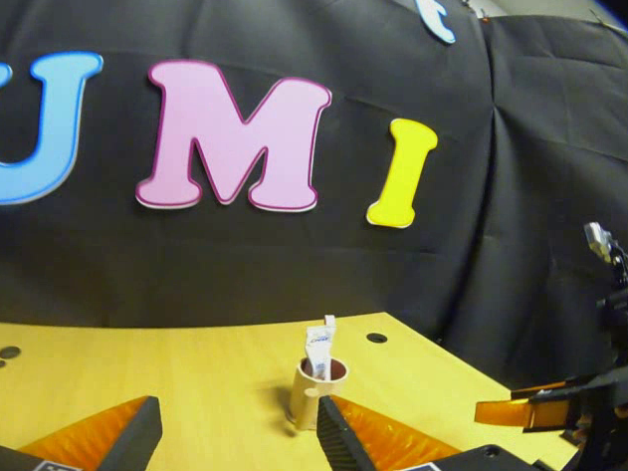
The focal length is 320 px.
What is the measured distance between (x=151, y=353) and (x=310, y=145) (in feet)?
1.80

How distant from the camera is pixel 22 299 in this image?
41.9 cm

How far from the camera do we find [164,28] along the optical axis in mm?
405

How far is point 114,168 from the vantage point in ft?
1.47

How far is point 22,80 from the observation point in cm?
30.6

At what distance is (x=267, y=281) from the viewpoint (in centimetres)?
65.1

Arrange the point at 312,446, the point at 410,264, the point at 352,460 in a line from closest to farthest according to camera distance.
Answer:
the point at 352,460 → the point at 312,446 → the point at 410,264

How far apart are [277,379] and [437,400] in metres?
0.31

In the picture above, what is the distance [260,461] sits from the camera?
0.31 meters

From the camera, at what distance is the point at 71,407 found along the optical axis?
0.976ft

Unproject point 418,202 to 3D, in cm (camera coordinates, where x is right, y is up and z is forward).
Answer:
(26.0, 9.3, 75.6)

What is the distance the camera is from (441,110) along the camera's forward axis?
712mm

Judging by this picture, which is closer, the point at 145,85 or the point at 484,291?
the point at 145,85

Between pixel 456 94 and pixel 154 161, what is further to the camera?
pixel 456 94

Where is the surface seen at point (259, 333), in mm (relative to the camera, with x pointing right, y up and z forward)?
(-119, -251, 684)

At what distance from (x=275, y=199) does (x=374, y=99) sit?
0.33m

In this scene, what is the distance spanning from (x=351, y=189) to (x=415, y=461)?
24.38 inches

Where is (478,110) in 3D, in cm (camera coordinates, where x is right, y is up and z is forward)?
(50.1, 41.4, 77.9)

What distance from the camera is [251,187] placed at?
22.36 inches

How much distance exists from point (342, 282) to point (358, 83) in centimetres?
50.4

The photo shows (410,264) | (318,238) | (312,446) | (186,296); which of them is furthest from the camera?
(410,264)

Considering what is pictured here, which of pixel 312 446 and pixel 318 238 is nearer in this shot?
pixel 312 446

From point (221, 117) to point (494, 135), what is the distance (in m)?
0.79
